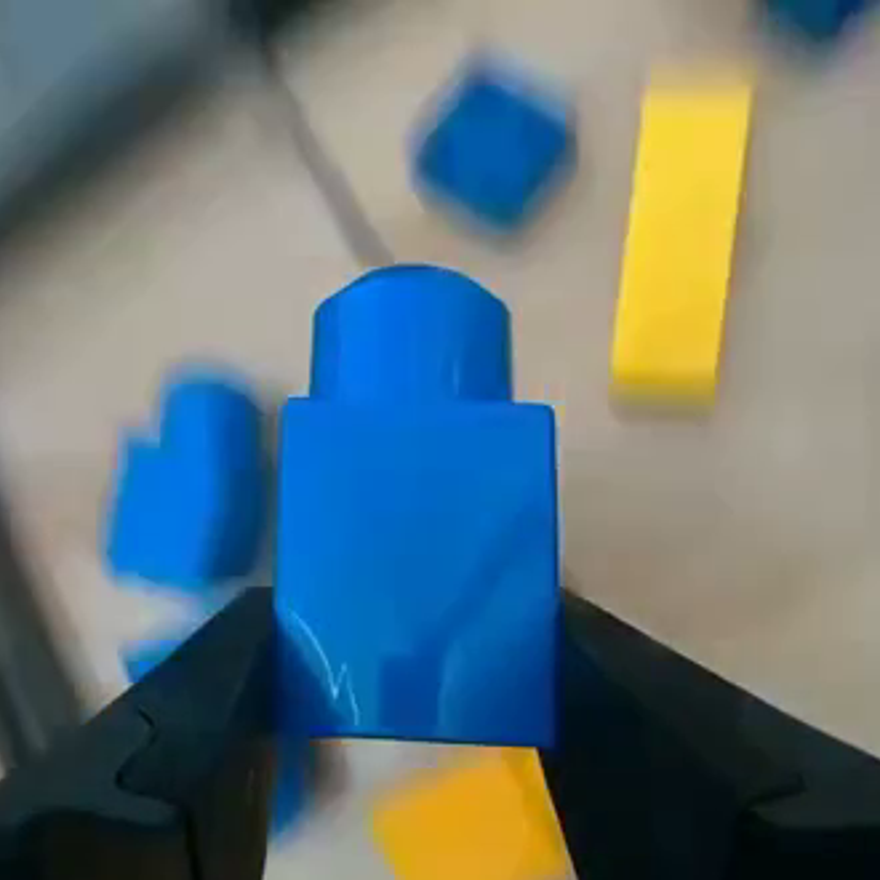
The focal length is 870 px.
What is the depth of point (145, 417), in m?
0.27
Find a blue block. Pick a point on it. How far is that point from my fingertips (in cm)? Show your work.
Where the fingertips would meet: at (396, 639), depth ≈ 11.0 cm
Blue block: at (420, 484), depth ≈ 8.8 cm
Ahead = object depth - fingertip depth = 8.8 - 11.0 = -2.2 cm
Right of the fingertips ≈ 0.0 cm
Down from the fingertips ≈ -1.9 cm
Distance = √(ahead² + right² + down²) = √((-2.2)² + 0.0² + (-1.9)²) = 2.9 cm
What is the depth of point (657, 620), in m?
0.22
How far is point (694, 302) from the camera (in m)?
0.20
